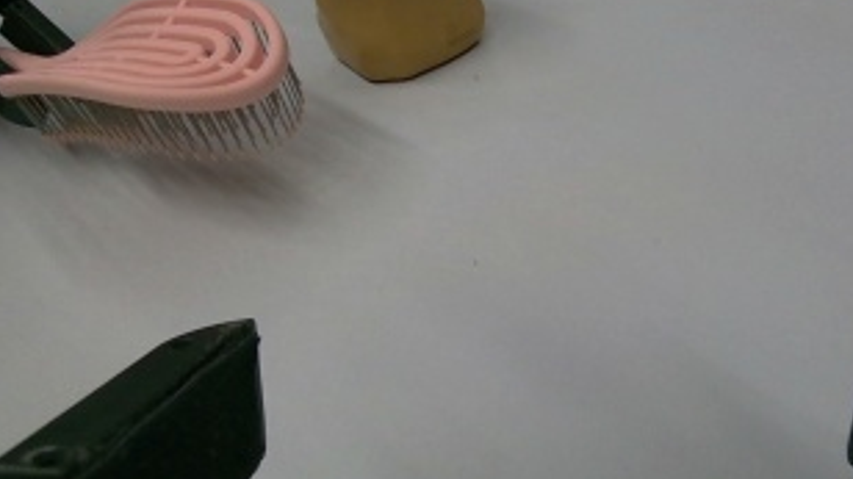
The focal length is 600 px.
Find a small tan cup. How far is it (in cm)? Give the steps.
Pixel: (400, 9)
Edges: (319, 20), (483, 20)
Apparent size = 483 - 319 = 164 px
True size ≈ 8.2 cm
Depth = focal length * true size / apparent size = 600 * 8.2 / 164 = 30.0 cm
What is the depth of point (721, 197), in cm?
22.3
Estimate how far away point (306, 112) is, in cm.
29.8
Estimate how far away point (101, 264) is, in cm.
24.2
